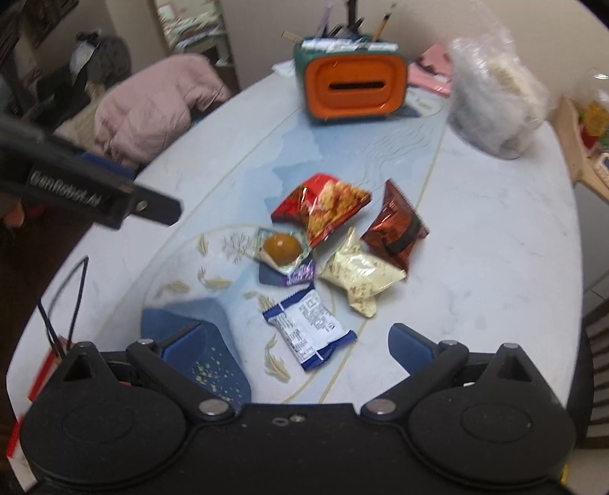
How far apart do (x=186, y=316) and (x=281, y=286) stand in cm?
12.4

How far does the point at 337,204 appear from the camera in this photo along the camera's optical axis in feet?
1.059

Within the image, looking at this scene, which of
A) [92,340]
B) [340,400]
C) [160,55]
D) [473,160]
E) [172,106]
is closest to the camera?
[340,400]

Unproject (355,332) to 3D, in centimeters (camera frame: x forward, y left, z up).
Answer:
(29.7, -6.1, -7.9)

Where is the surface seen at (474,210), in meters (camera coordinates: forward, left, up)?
(0.361, -0.263, 0.073)

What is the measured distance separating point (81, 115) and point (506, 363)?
6.538ft

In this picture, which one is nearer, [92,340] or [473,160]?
[92,340]

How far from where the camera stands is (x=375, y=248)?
0.301m

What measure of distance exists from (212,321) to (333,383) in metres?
0.155

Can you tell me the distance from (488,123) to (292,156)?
14.29 inches

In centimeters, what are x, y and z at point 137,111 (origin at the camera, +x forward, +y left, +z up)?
(78.3, 57.4, 52.3)

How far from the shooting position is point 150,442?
0.134ft

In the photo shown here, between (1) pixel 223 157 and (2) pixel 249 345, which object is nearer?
(2) pixel 249 345

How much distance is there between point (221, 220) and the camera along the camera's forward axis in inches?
15.49

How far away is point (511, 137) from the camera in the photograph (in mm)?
373

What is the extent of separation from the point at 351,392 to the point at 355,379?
0.015 m

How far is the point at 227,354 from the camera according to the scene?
0.972ft

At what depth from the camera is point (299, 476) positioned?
0.038 meters

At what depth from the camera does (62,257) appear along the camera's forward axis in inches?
51.07

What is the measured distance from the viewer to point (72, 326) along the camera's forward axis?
0.323m

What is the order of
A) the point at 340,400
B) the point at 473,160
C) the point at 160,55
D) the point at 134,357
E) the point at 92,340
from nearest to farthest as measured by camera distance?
the point at 134,357, the point at 340,400, the point at 92,340, the point at 473,160, the point at 160,55

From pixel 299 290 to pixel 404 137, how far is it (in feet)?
1.136

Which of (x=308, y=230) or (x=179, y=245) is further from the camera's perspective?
(x=179, y=245)
